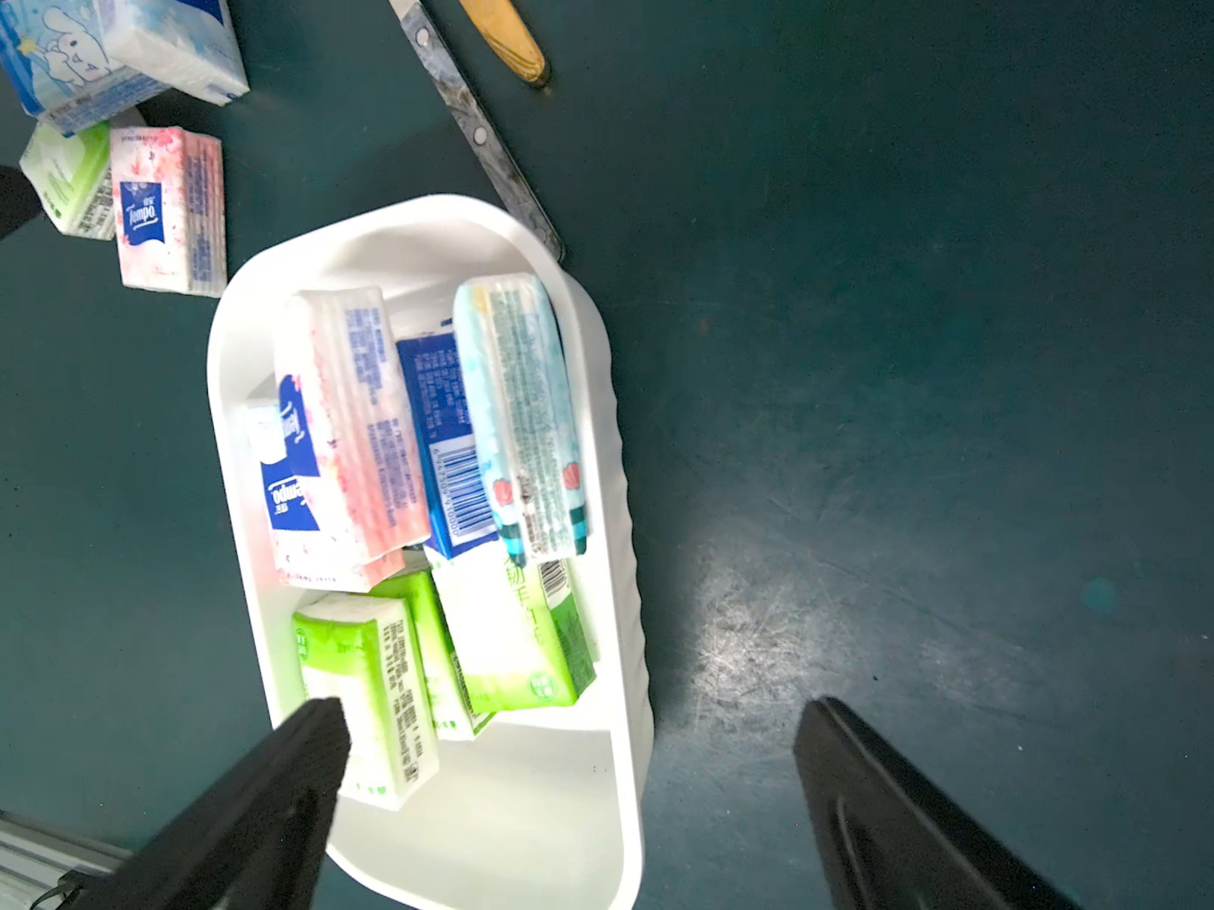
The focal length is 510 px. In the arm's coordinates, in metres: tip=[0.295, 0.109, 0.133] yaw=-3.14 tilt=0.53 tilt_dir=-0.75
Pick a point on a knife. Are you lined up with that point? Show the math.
Knife: pixel (426, 39)
Going straight down, the gripper lands at: (690, 546)
Offset right in the image ~ -0.111 m
Offset up in the image ~ 0.194 m
Image right, in the arm's axes = (cos(yaw), sin(yaw)) = (cos(-3.14), sin(-3.14)) = (-1.000, -0.002)
Image up, in the arm's axes = (-sin(yaw), cos(yaw)) = (0.002, -1.000)
Move = offset right * image right + offset up * image up = -0.111 * (-1.000, -0.002) + 0.194 * (0.002, -1.000) = (0.111, -0.194) m
Target = tip + move = (0.295, 0.109) + (0.111, -0.194) = (0.406, -0.085) m
Distance to move = sqrt(0.111**2 + (-0.194)**2) = 0.224 m
Lined up (within 0.02 m)? 0.224 >= 0.02, so no
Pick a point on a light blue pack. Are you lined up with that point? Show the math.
Light blue pack: pixel (511, 358)
Going straight down, the gripper lands at: (690, 546)
Offset right in the image ~ -0.036 m
Offset up in the image ~ 0.068 m
Image right, in the arm's axes = (cos(yaw), sin(yaw)) = (cos(-3.14), sin(-3.14)) = (-1.000, -0.002)
Image up, in the arm's axes = (-sin(yaw), cos(yaw)) = (0.002, -1.000)
Move = offset right * image right + offset up * image up = -0.036 * (-1.000, -0.002) + 0.068 * (0.002, -1.000) = (0.036, -0.068) m
Target = tip + move = (0.295, 0.109) + (0.036, -0.068) = (0.331, 0.041) m
Distance to move = sqrt(0.036**2 + (-0.068)**2) = 0.077 m
Lined up (within 0.02 m)? 0.077 >= 0.02, so no
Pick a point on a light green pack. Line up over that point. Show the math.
Light green pack: pixel (511, 614)
Going straight down, the gripper lands at: (690, 546)
Offset right in the image ~ -0.063 m
Offset up in the image ~ -0.025 m
Image right, in the arm's axes = (cos(yaw), sin(yaw)) = (cos(-3.14), sin(-3.14)) = (-1.000, -0.002)
Image up, in the arm's axes = (-sin(yaw), cos(yaw)) = (0.002, -1.000)
Move = offset right * image right + offset up * image up = -0.063 * (-1.000, -0.002) + (-0.025) * (0.002, -1.000) = (0.063, 0.025) m
Target = tip + move = (0.295, 0.109) + (0.063, 0.025) = (0.358, 0.134) m
Distance to move = sqrt(0.063**2 + 0.025**2) = 0.068 m
Lined up already (within 0.02 m)? 0.068 >= 0.02, so no
